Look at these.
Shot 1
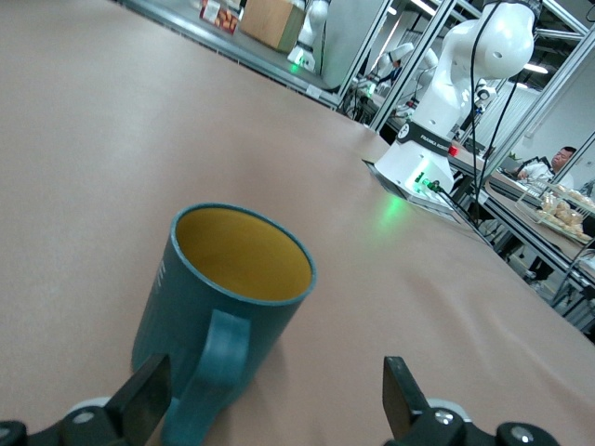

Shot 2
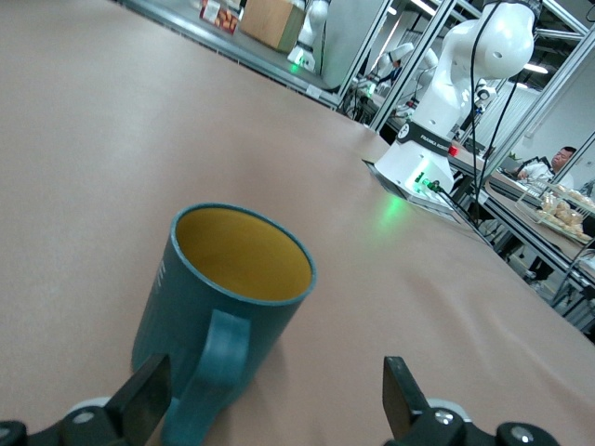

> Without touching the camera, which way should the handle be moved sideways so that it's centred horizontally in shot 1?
right
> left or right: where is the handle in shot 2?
left
